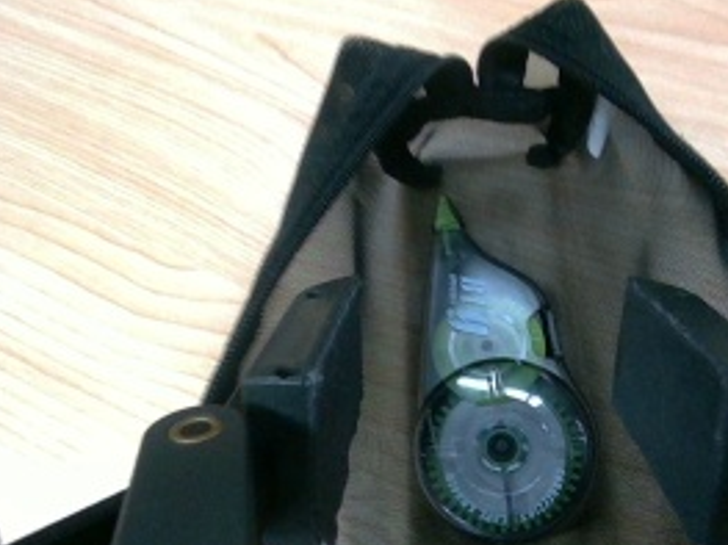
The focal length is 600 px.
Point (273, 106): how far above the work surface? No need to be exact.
0 centimeters
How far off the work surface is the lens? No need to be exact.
17 centimeters
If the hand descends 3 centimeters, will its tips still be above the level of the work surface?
Yes
